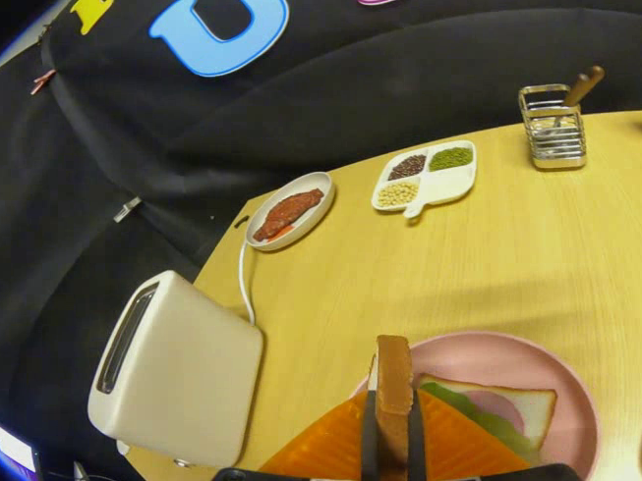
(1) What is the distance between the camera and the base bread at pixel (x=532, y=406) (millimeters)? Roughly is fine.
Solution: 146 millimeters.
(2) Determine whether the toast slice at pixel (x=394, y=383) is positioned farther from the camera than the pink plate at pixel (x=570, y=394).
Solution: No.
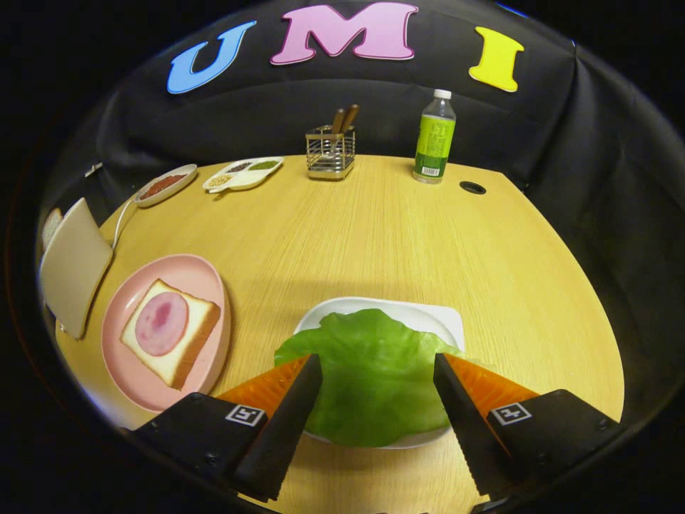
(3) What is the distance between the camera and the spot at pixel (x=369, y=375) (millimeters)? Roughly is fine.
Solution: 134 millimeters.
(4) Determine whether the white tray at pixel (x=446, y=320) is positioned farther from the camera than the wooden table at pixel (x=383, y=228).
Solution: No.
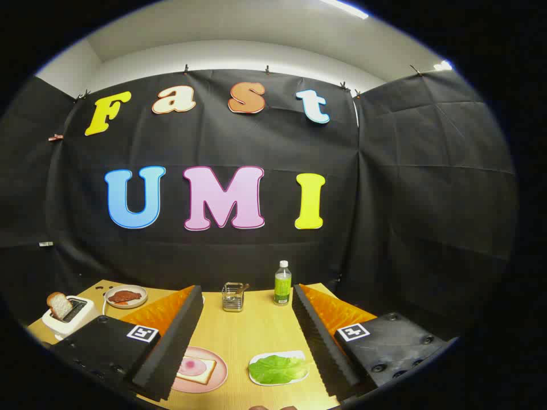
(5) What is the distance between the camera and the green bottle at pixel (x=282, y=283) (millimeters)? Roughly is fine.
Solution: 623 millimeters.
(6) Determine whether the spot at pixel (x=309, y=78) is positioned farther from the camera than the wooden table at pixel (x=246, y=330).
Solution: Yes.
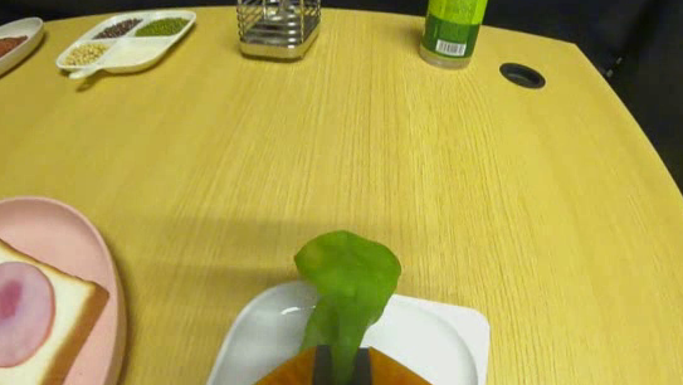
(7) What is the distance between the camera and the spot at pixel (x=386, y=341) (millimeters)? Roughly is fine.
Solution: 213 millimeters.
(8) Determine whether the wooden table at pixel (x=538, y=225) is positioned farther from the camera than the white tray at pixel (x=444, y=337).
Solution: Yes.
